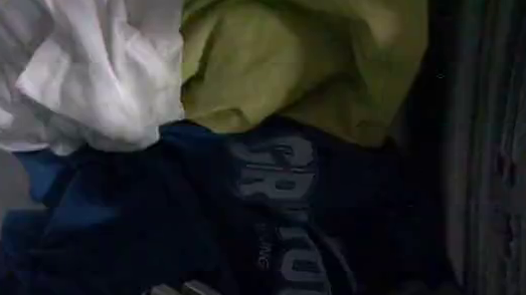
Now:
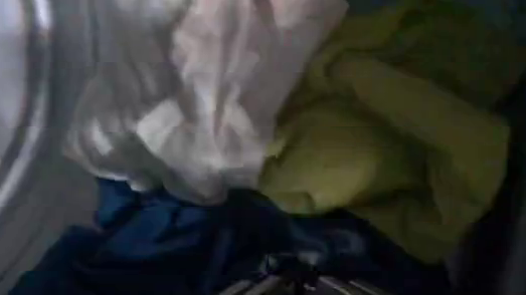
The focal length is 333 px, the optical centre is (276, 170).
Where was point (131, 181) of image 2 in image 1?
[53, 146]
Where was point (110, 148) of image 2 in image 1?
[8, 116]
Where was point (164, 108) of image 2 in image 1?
[45, 53]
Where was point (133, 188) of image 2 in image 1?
[58, 153]
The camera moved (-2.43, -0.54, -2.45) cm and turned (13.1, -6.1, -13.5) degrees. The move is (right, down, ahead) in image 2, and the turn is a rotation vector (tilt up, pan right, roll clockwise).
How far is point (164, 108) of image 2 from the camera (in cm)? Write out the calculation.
Same point in image 1: (45, 53)
Lens distortion: small
Without the rotation = (45, 53) rotated by (-13.1, 6.1, 13.5) degrees = (127, 97)
Disparity in x = 127 - 164 = -37 px
Pixels from centre = 127 - 276 = -149 px
Depth = (focal length · move right - pixels from centre · move ahead) / disparity = (333 · (-2.43) - (-149) · (-2.45)) / (-37) = (-809.19 - 365.05) / (-37) = -1174.24 / (-37) = 31.7 cm
